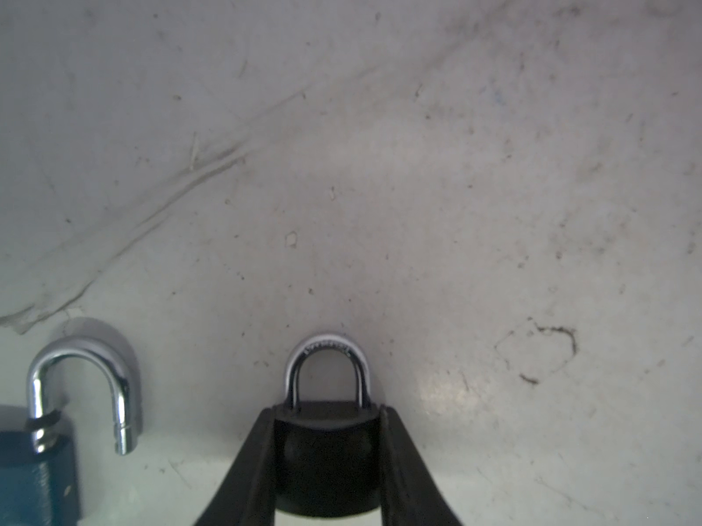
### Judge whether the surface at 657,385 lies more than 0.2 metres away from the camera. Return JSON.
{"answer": false}

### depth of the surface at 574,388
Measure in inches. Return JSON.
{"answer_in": 4.0}

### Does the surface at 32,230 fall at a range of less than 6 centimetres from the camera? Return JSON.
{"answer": false}

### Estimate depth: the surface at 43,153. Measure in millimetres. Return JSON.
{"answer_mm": 82}

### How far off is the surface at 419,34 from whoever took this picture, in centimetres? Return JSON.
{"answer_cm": 8.2}

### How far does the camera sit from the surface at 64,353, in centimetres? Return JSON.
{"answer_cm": 8.8}

